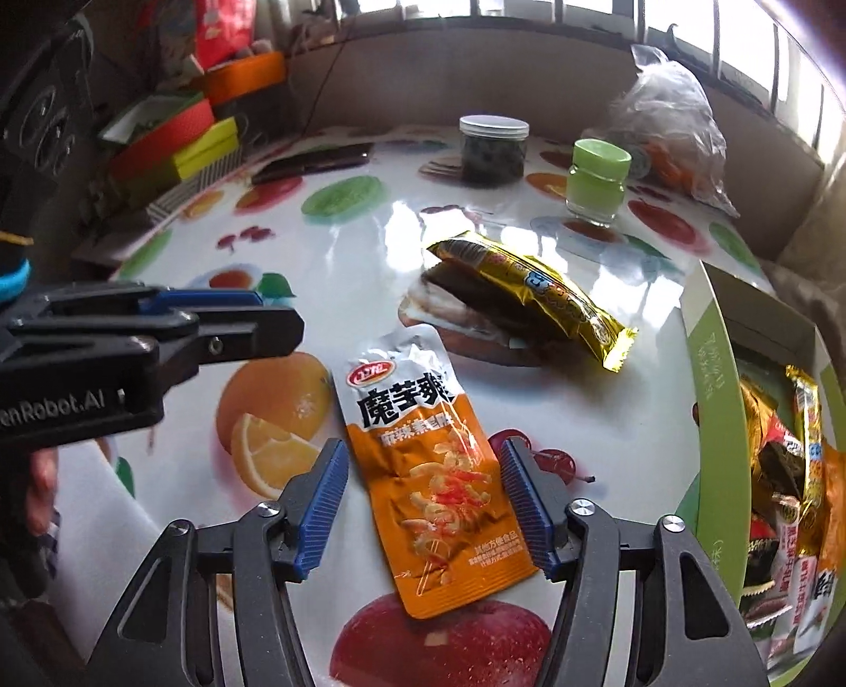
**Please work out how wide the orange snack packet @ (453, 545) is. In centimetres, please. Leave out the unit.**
5.0

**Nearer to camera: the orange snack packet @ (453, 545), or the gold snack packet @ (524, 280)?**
orange snack packet

